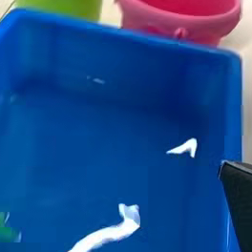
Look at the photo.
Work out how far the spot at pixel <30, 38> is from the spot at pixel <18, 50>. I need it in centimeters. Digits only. 1.3
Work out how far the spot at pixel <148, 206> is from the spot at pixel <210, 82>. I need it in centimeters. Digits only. 11.3
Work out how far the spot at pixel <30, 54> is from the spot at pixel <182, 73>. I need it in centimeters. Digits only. 12.2
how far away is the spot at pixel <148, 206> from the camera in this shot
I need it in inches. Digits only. 9.4
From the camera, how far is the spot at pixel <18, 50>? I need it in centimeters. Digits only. 29.5
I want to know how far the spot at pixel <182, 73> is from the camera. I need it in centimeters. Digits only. 29.7
